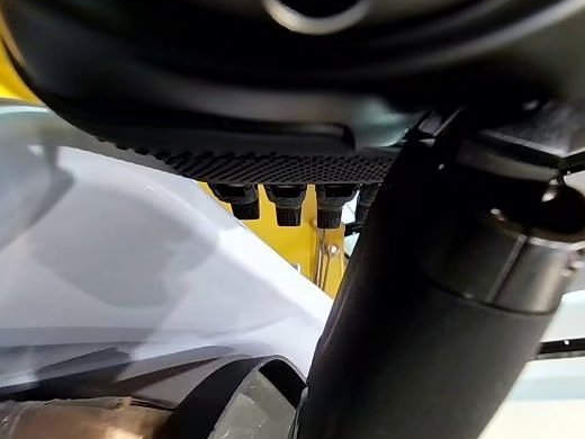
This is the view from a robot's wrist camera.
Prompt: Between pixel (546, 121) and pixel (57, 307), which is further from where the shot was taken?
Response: pixel (57, 307)

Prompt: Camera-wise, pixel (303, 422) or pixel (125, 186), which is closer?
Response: pixel (303, 422)

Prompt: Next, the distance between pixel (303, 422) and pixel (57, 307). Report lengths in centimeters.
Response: 13.9 centimetres

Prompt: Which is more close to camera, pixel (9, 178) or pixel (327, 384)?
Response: pixel (327, 384)

